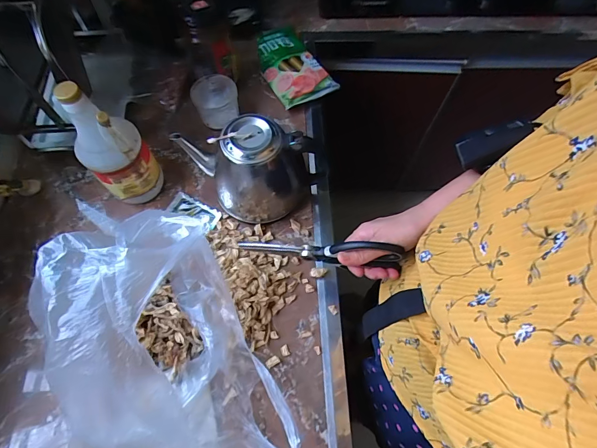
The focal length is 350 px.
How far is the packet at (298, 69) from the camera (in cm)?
70.8
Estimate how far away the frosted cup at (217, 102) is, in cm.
64.0
